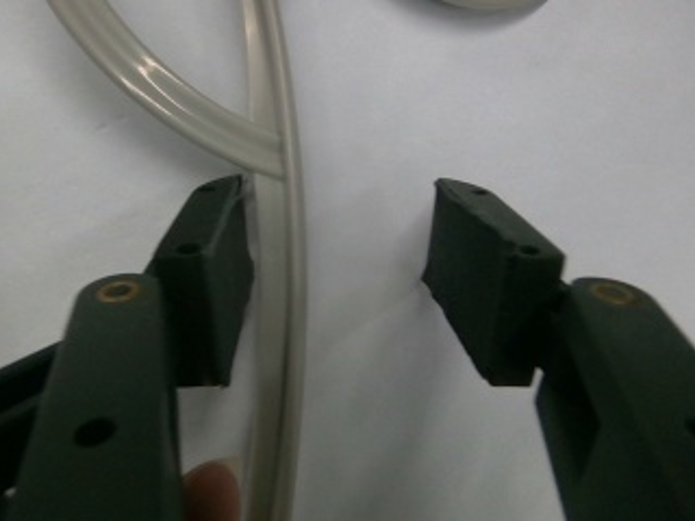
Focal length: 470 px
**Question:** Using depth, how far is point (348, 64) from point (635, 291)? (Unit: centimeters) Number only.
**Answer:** 7.4

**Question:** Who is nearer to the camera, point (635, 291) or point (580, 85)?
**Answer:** point (635, 291)

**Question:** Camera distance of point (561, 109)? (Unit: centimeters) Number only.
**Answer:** 11.9

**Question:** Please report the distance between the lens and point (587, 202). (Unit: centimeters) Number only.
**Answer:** 11.8

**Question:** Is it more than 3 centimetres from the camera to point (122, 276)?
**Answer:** yes

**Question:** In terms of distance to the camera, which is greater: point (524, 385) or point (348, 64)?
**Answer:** point (348, 64)

